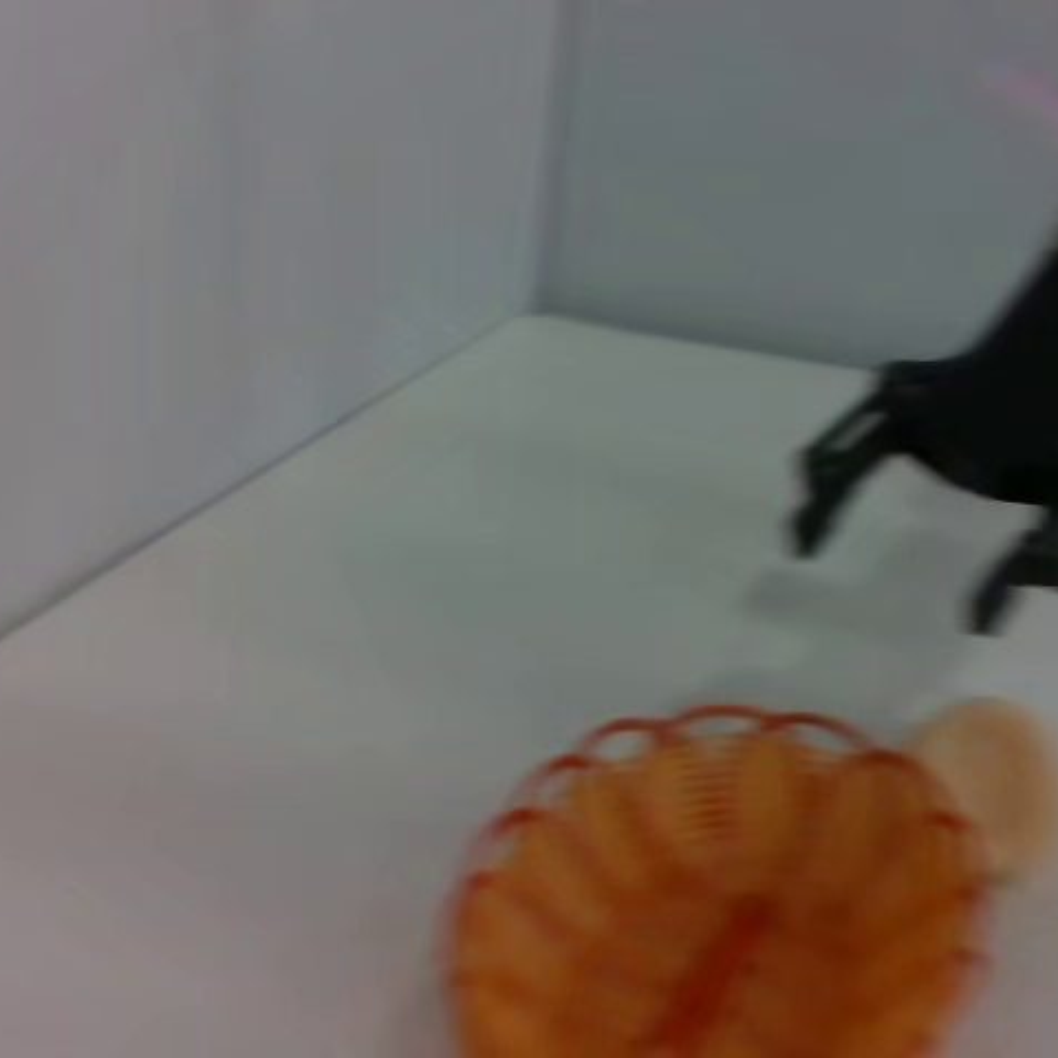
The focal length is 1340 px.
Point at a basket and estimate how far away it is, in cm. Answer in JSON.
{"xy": [724, 880], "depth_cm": 39.2}
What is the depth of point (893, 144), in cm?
81.0
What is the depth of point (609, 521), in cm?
63.4
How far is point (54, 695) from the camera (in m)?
0.470
